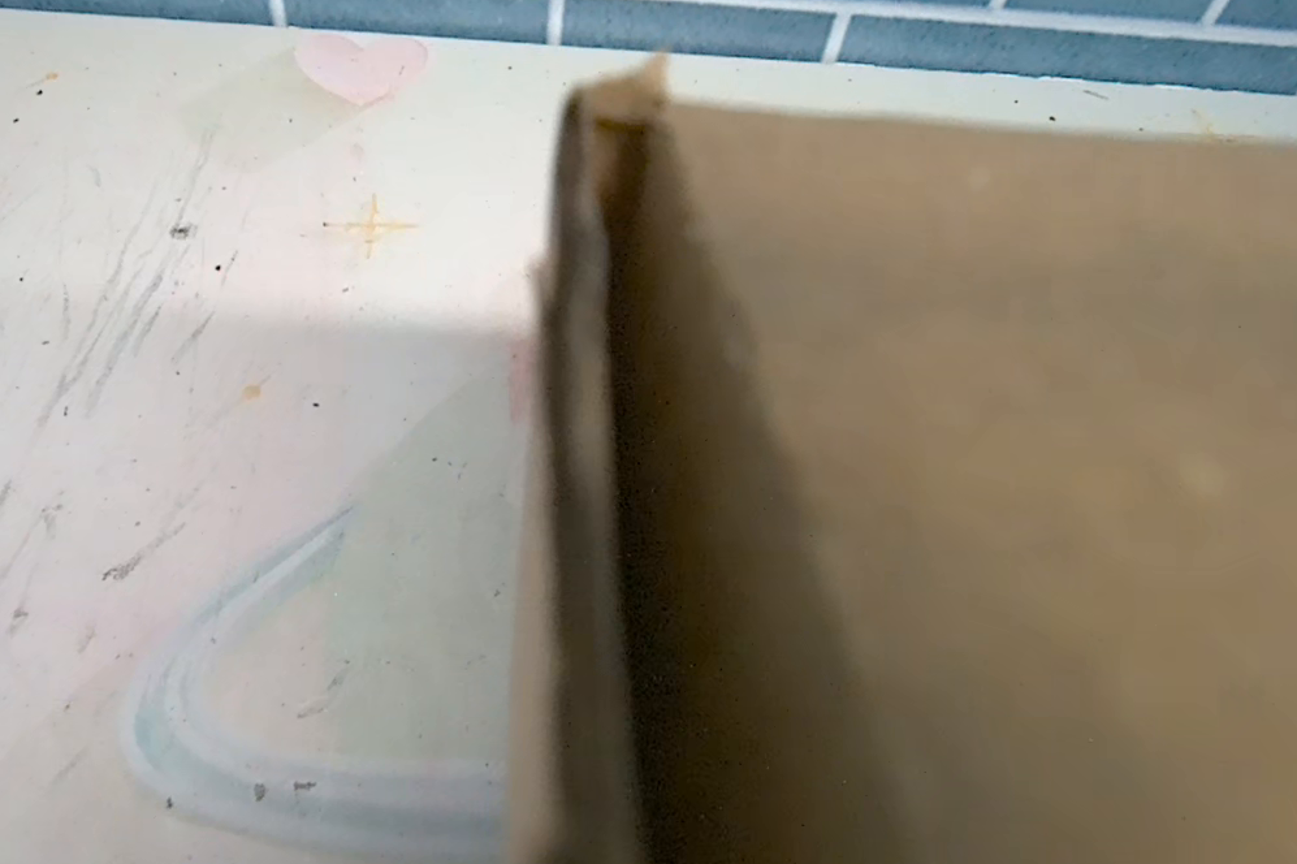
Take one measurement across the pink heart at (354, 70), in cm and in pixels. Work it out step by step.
True size ≈ 4.7 cm
Edges: (301, 67), (419, 74)
Size in pixels = √((419 − 301)² + (74 − 67)²) = 118 px
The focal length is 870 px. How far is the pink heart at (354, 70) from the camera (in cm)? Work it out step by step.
Depth = focal length × true size / size in pixels = 870 × 4.7 / 118 = 34.7 cm
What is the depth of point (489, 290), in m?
0.278
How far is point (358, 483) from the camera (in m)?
0.234
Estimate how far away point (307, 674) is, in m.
0.203
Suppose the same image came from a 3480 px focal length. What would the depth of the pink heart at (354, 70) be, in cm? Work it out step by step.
Depth = focal length × true size / size in pixels = 3480 × 4.7 / 118 = 138.6 cm
